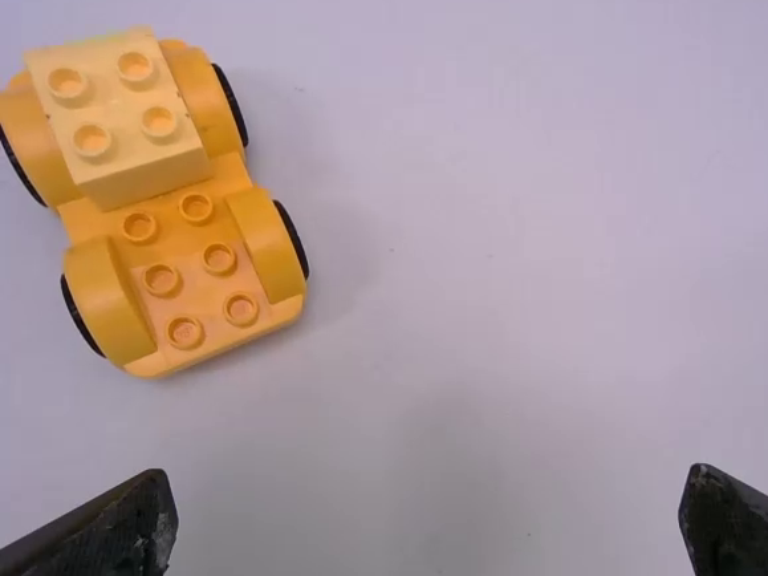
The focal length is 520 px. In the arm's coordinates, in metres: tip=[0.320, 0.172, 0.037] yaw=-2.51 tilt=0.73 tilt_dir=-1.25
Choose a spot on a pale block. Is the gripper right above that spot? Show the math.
Pale block: at (124, 112)
Spot straight below the gripper: (369, 469)
Gap right in the picture ≈ -0.070 m
Gap up in the picture ≈ 0.091 m
Picture right, in the arm's axes = (cos(yaw), sin(yaw)) = (cos(-2.51), sin(-2.51)) = (-0.807, -0.590)
Picture up, in the arm's axes = (-sin(yaw), cos(yaw)) = (0.590, -0.807)
Move = gap right × picture right + gap up × picture up = -0.070 × (-0.807, -0.590) + 0.091 × (0.590, -0.807) = (0.110, -0.032) m
Goal = tip + move = (0.320, 0.172) + (0.110, -0.032) = (0.430, 0.140) m
Distance to move = √(0.110² + (-0.032)²) = 0.115 m
Lined up (within 0.02 m)? 0.115 ≥ 0.02, so no
